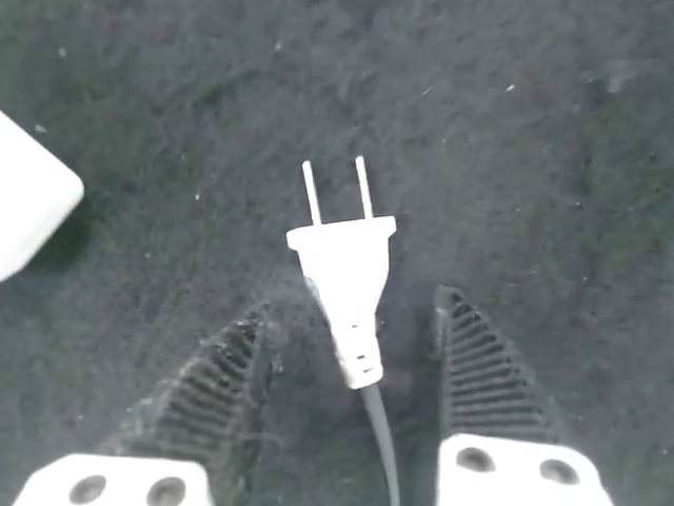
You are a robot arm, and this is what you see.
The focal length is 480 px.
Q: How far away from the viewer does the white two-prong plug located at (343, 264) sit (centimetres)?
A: Roughly 11.0 centimetres from the viewpoint.
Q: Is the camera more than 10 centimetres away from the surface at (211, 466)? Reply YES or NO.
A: NO
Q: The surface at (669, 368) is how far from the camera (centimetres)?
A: Approximately 13.4 centimetres.
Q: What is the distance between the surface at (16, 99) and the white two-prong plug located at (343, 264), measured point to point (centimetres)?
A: approx 8.0 centimetres
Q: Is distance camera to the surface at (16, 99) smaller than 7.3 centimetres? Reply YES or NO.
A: NO
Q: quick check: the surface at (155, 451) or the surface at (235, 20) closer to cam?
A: I'd say the surface at (155, 451).
